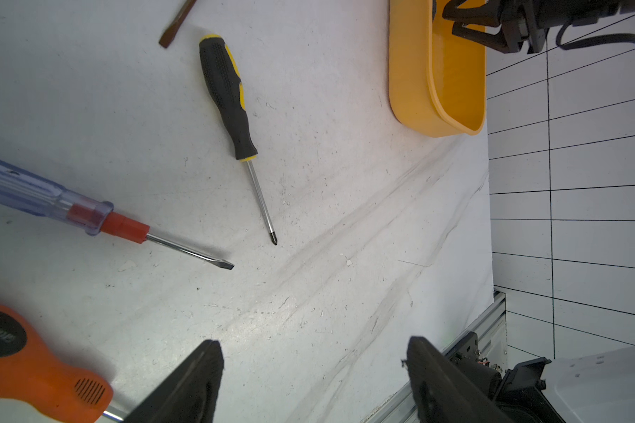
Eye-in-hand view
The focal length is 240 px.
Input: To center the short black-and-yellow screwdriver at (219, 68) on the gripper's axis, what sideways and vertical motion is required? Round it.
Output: Move the gripper 0.06 m left and 0.10 m up.
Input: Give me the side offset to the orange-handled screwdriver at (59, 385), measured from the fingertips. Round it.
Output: Estimate: 0.13 m left.
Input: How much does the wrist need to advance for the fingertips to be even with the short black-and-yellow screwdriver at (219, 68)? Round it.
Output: 0.13 m.
